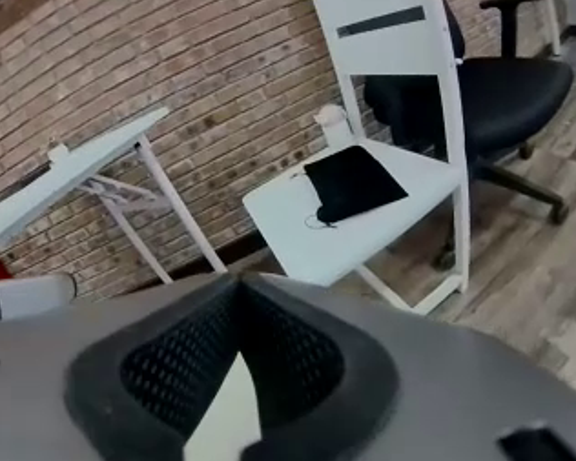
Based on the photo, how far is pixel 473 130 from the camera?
518 millimetres

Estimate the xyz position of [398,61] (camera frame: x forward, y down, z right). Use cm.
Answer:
(45.9, -31.6, 23.1)

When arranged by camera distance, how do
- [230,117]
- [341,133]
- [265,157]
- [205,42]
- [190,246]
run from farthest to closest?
1. [190,246]
2. [265,157]
3. [230,117]
4. [205,42]
5. [341,133]

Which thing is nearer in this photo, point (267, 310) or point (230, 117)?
point (267, 310)

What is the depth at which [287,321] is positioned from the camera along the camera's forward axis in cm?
9.1

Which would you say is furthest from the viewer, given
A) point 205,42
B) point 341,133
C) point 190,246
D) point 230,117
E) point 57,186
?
point 190,246

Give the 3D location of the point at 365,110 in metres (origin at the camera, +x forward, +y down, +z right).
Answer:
(1.067, -0.484, 0.339)

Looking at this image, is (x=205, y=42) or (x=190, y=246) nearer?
(x=205, y=42)

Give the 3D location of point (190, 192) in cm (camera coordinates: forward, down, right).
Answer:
(100.3, -13.4, -36.9)

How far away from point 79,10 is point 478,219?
4.999ft

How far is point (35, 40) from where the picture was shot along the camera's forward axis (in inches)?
21.02

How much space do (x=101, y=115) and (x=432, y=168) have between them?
39.26 inches

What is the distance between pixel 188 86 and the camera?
799mm

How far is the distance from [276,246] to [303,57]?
73.7 cm

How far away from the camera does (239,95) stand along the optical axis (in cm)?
87.2

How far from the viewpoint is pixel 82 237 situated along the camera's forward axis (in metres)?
0.950

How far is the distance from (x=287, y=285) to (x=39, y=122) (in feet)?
3.625

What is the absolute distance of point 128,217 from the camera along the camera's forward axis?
0.972 metres

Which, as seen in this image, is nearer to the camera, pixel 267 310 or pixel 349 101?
pixel 267 310

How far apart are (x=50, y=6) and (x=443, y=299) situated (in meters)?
1.528

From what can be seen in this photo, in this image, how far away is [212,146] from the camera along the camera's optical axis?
3.079 ft

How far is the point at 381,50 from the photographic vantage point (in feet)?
1.566

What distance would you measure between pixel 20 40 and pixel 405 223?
4.098 feet
